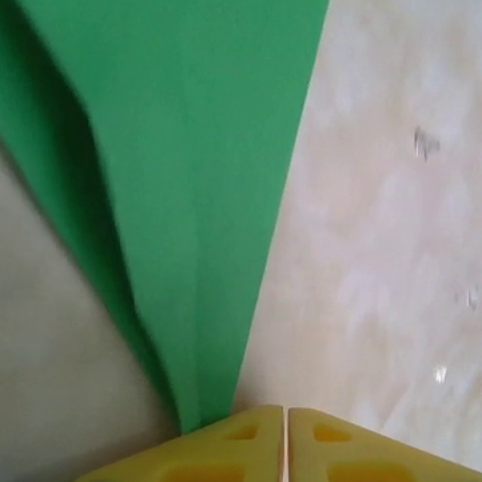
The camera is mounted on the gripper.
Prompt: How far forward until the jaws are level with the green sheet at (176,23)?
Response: 0.4 in

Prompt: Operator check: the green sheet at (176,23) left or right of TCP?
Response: Left

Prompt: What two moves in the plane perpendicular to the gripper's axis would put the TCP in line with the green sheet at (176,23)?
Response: Left by 0.6 in / up by 2.6 in

